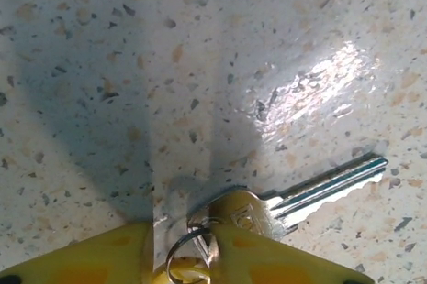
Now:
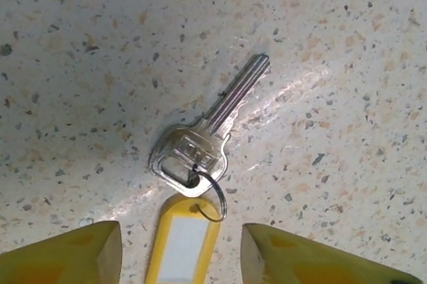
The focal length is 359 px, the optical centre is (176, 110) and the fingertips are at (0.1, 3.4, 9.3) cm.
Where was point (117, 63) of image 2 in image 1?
[143, 113]
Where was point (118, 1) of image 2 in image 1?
[144, 33]
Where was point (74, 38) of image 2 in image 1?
[87, 83]
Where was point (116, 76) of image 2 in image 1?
[142, 129]
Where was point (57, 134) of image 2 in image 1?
[68, 199]
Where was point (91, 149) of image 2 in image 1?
[111, 216]
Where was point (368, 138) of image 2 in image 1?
out of view
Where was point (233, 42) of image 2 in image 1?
[299, 82]
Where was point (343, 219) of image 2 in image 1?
out of view
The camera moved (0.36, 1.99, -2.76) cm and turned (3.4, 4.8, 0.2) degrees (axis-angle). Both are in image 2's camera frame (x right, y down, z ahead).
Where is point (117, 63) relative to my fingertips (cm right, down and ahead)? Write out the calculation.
Same point in image 1: (143, 113)
Lens distortion: small
Corrected for the turn = (143, 113) rotated by (-3.4, -4.8, -0.2) degrees = (112, 135)
Shift in y = 135 - 63 = 72 px
Pixels from centre = 135 - 110 = 25 px
Depth = (focal length · move down - pixels from centre · move ahead) / shift = (359 · 1.99 - 25 · (-2.76)) / 72 = (714.41 - (-69)) / 72 = 783.41 / 72 = 10.9 cm
Right of the camera = (x - centre x) · depth / focal length = (117 - 176) · 10.9 / 359 = -1.8 cm
Down from the camera = (y - centre y) · depth / focal length = (63 - 110) · 10.9 / 359 = -1.4 cm
From the fingertips = (right, down, depth) - fingertips = (-1.8, -1.4, 10.9) - (0.1, 3.4, 9.3) = (-1.9, -4.8, 1.6) cm
If I closed now, would that point be between the fingertips? no
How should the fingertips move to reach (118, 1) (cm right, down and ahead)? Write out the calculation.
Same point in image 1: (144, 33)
Lens distortion: small
Corrected for the turn = (144, 33) rotated by (-3.4, -4.8, -0.2) degrees = (114, 54)
Shift in y = 54 - 1 = 53 px
Pixels from centre = 54 - 110 = -56 px
Depth = (focal length · move down - pixels from centre · move ahead) / shift = (359 · 1.99 - (-56) · (-2.76)) / 53 = (714.41 - 154.56) / 53 = 559.85 / 53 = 10.6 cm
Right of the camera = (x - centre x) · depth / focal length = (118 - 176) · 10.6 / 359 = -1.7 cm
Down from the camera = (y - centre y) · depth / focal length = (1 - 110) · 10.6 / 359 = -3.2 cm
From the fingertips = (right, down, depth) - fingertips = (-1.7, -3.2, 10.6) - (0.1, 3.4, 9.3) = (-1.8, -6.6, 1.3) cm
If I closed now, would that point be between the fingertips? no
